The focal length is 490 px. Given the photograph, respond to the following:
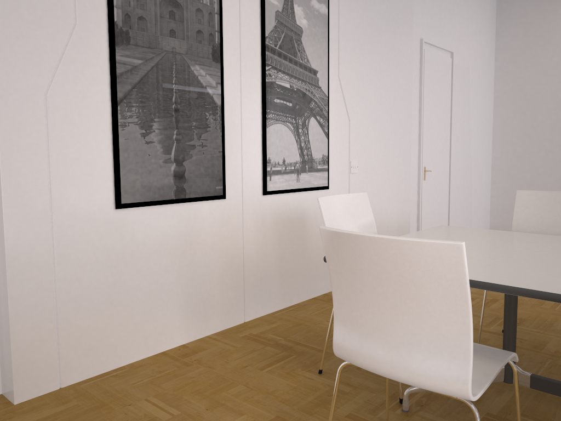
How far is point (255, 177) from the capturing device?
3.39m

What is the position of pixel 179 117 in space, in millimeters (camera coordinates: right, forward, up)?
(-595, 2874, 489)

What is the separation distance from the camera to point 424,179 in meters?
5.67

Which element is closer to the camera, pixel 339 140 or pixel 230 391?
pixel 230 391

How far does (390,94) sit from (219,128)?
88.6 inches

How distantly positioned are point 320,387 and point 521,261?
1135mm

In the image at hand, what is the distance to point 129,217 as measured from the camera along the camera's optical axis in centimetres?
268

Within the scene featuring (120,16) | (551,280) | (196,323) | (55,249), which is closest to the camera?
(551,280)

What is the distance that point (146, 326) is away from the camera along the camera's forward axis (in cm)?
280

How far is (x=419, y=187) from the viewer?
18.4 feet

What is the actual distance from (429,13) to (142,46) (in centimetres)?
405

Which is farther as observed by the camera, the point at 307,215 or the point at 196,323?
the point at 307,215

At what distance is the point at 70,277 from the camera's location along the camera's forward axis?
2.45 meters

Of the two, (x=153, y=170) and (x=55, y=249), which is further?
(x=153, y=170)

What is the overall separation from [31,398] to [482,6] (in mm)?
7022

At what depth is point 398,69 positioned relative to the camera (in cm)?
480

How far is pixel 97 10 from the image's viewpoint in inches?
97.6

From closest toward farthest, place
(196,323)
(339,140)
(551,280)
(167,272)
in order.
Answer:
(551,280) < (167,272) < (196,323) < (339,140)

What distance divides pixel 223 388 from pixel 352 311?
1.14 m

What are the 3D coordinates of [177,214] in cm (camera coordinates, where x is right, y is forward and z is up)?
(-62, 292, -9)

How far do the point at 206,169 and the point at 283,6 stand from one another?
1.36 meters

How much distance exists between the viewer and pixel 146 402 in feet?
7.54

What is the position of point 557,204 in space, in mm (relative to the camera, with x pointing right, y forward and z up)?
(1678, 2937, -23)
